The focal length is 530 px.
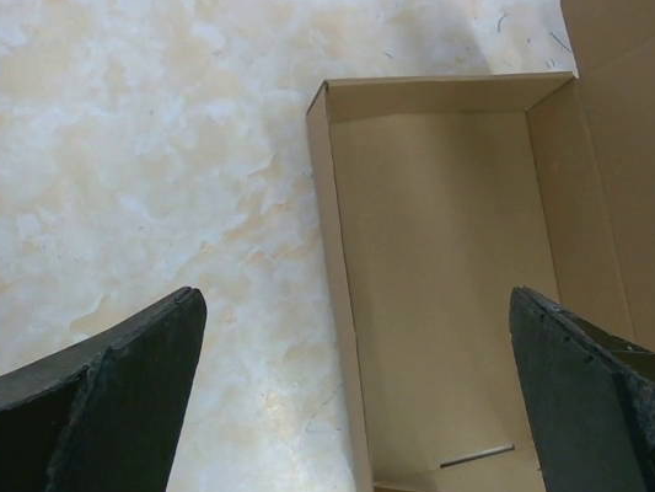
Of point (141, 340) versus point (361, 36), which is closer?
point (141, 340)

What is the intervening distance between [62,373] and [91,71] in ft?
1.09

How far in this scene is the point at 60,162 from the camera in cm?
35.7

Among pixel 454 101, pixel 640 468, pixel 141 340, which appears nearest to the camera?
pixel 640 468

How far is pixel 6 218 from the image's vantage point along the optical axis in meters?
0.35

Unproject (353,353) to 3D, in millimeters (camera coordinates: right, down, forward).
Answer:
(17, 68, 337)

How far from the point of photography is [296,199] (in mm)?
379

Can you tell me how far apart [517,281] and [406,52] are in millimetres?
196

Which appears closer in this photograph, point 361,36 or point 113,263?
point 113,263

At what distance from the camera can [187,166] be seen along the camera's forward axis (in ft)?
1.21

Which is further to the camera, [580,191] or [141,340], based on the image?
[580,191]

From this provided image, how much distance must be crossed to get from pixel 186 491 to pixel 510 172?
1.057 feet

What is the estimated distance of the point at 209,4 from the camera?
1.265ft

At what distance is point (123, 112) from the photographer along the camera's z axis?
0.37m

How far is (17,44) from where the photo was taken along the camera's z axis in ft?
1.18

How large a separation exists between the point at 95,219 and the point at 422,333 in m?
0.24

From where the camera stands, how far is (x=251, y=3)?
39.1 cm

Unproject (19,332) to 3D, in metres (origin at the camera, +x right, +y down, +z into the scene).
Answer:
(-0.193, 0.054, 0.342)

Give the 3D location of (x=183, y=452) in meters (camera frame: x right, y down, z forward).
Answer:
(-0.092, 0.132, 0.349)

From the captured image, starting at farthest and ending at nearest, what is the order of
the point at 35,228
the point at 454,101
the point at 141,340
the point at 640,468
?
the point at 454,101 > the point at 35,228 > the point at 141,340 > the point at 640,468

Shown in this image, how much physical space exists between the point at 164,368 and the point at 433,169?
312 millimetres

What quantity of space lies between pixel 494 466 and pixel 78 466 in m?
0.36

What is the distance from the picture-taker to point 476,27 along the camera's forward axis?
419 millimetres
